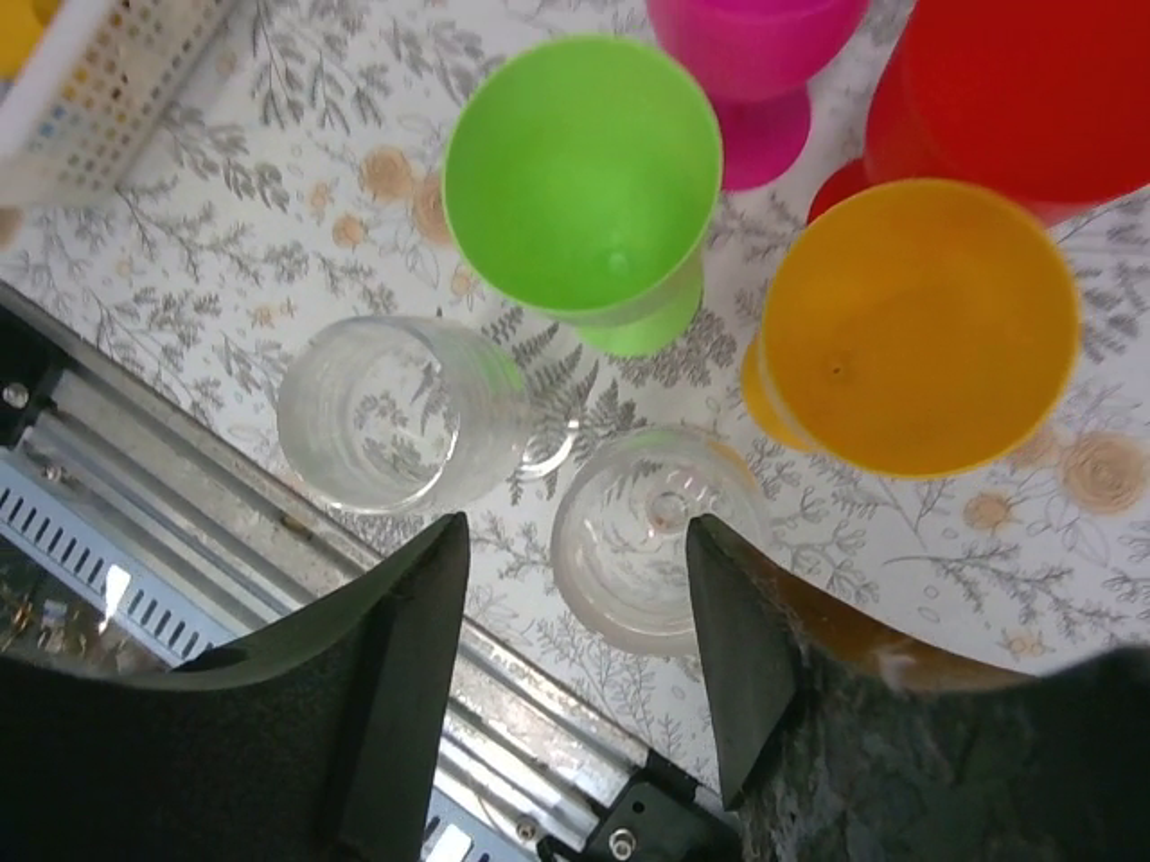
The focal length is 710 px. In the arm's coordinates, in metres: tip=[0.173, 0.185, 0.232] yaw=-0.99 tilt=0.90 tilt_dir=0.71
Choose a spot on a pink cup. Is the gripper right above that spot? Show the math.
Pink cup: pixel (751, 52)
Going straight down, the gripper lands at: (607, 508)
Gap right in the image ≈ 0.042 m
Gap up in the image ≈ 0.139 m
Image right, in the arm's axes = (cos(yaw), sin(yaw)) = (cos(-0.99), sin(-0.99)) = (0.549, -0.836)
Image up, in the arm's axes = (-sin(yaw), cos(yaw)) = (0.836, 0.549)
Move = gap right * image right + gap up * image up = 0.042 * (0.549, -0.836) + 0.139 * (0.836, 0.549) = (0.139, 0.041) m
Target = tip + move = (0.173, 0.185) + (0.139, 0.041) = (0.312, 0.226) m
Length of the move = sqrt(0.139^2 + 0.041^2) = 0.145 m
Lined up (within 0.02 m)? 0.145 >= 0.02, so no
